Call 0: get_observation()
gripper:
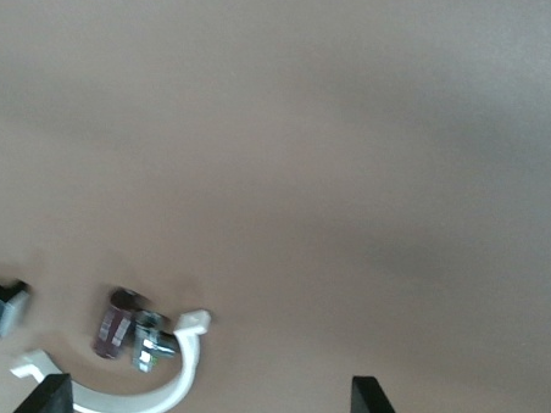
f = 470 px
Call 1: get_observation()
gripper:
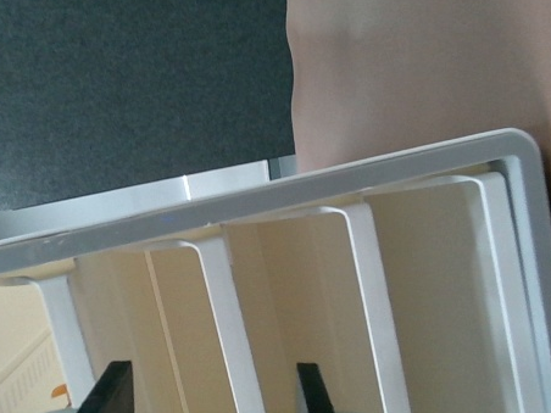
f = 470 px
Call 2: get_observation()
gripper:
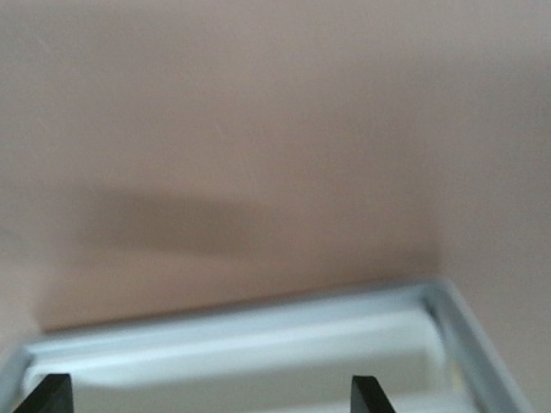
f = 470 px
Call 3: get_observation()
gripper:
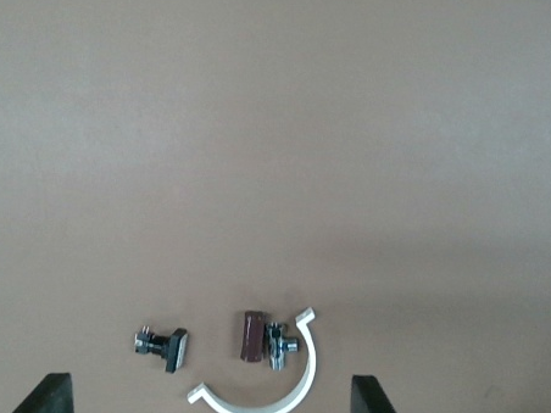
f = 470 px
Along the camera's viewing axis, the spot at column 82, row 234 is 59 cm out.
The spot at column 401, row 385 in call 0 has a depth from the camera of 46 cm.
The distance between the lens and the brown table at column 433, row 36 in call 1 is 30 cm.
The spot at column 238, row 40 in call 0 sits 33 cm from the camera.
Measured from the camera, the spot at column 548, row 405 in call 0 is 47 cm away.
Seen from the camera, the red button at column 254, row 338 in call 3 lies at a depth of 59 cm.
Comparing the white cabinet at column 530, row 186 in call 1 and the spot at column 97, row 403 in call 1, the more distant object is the white cabinet at column 530, row 186 in call 1.
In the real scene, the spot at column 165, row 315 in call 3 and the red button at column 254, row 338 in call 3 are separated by 12 cm, point to point.
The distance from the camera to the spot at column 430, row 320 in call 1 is 26 cm.
